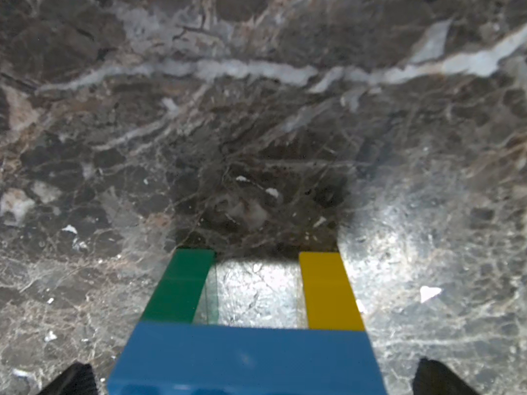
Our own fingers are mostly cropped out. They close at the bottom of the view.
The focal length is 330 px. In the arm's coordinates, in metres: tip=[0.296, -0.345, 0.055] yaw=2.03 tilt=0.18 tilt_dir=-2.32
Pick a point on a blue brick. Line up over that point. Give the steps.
Blue brick: at (246, 362)
Where the gripper would land: (249, 375)
Error right in the image ~ 0.000 m
Error up in the image ~ 0.016 m
Image right, in the arm's axes = (cos(yaw), sin(yaw)) = (cos(2.03), sin(2.03)) = (-0.443, 0.896)
Image up, in the arm's axes = (-sin(yaw), cos(yaw)) = (-0.896, -0.443)
Move = error right * image right + error up * image up = 0.000 * (-0.443, 0.896) + 0.016 * (-0.896, -0.443) = (-0.014, -0.007) m
New position = tip + move = (0.296, -0.345) + (-0.014, -0.007) = (0.282, -0.352) m
Distance to move = sqrt((-0.014)**2 + (-0.007)**2) = 0.016 m
Lined up before the move (within 0.02 m)? 0.016 < 0.02, so yes
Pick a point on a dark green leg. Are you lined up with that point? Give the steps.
Dark green leg: at (180, 291)
Where the gripper would land: (249, 375)
Error right in the image ~ -0.023 m
Error up in the image ~ 0.016 m
Image right, in the arm's axes = (cos(yaw), sin(yaw)) = (cos(2.03), sin(2.03)) = (-0.443, 0.896)
Image up, in the arm's axes = (-sin(yaw), cos(yaw)) = (-0.896, -0.443)
Move = error right * image right + error up * image up = -0.023 * (-0.443, 0.896) + 0.016 * (-0.896, -0.443) = (-0.004, -0.028) m
New position = tip + move = (0.296, -0.345) + (-0.004, -0.028) = (0.292, -0.373) m
Distance to move = sqrt((-0.004)**2 + (-0.028)**2) = 0.028 m
Lined up (within 0.02 m)? 0.028 >= 0.02, so no
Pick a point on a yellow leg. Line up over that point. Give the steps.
Yellow leg: at (330, 294)
Where the gripper would land: (249, 375)
Error right in the image ~ 0.024 m
Error up in the image ~ 0.017 m
Image right, in the arm's axes = (cos(yaw), sin(yaw)) = (cos(2.03), sin(2.03)) = (-0.443, 0.896)
Image up, in the arm's axes = (-sin(yaw), cos(yaw)) = (-0.896, -0.443)
Move = error right * image right + error up * image up = 0.024 * (-0.443, 0.896) + 0.017 * (-0.896, -0.443) = (-0.026, 0.014) m
New position = tip + move = (0.296, -0.345) + (-0.026, 0.014) = (0.270, -0.331) m
Distance to move = sqrt((-0.026)**2 + 0.014**2) = 0.030 m
Lined up before the move (within 0.02 m)? 0.030 >= 0.02, so no
